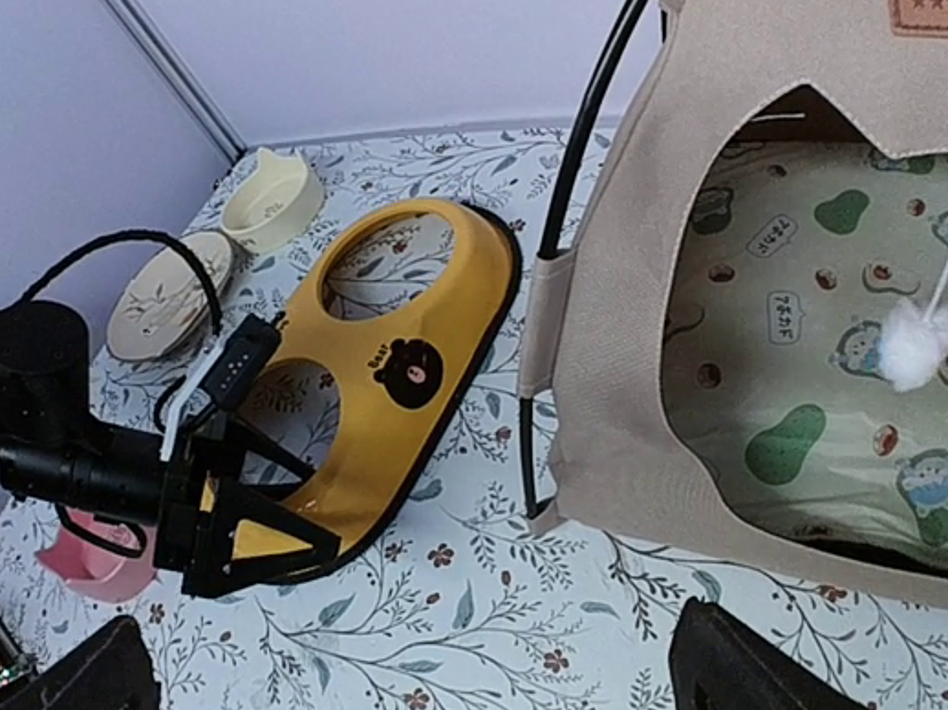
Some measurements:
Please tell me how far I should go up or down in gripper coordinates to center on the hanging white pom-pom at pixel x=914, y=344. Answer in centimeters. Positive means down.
5

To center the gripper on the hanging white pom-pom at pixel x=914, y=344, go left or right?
right

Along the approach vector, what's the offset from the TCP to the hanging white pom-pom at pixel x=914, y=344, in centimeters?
20

